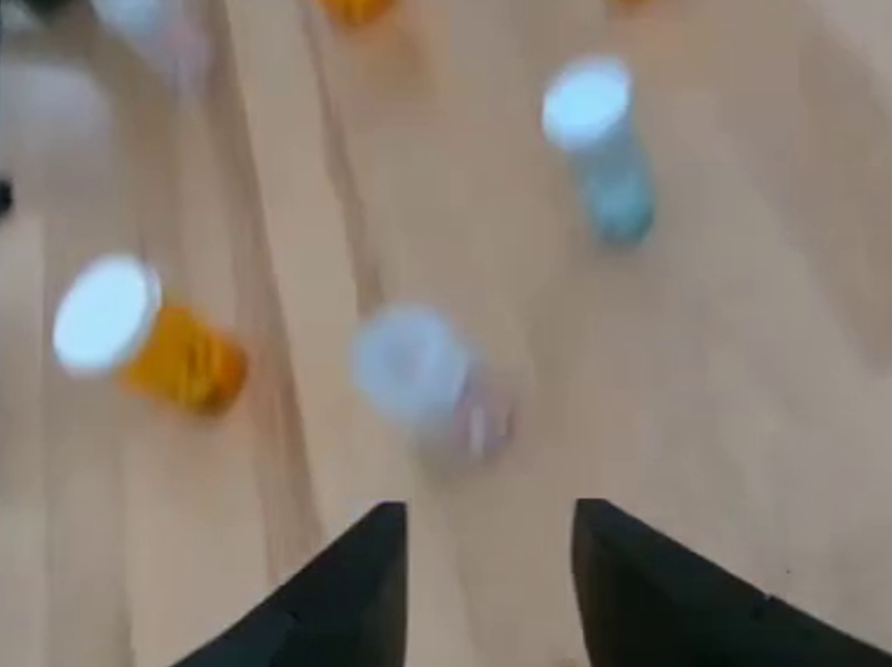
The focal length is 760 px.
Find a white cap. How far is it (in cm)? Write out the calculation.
Pixel: (113, 300)
Edges: (76, 375), (135, 256)
Span in the image = √((135 - 76)² + (375 - 256)²) = 133 px
Real span ≈ 4.9 cm
Depth = focal length × real span / span in the image = 760 × 4.9 / 133 = 28.0 cm
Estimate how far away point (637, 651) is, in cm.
8.2
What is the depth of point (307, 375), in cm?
30.8
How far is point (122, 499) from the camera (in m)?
0.33
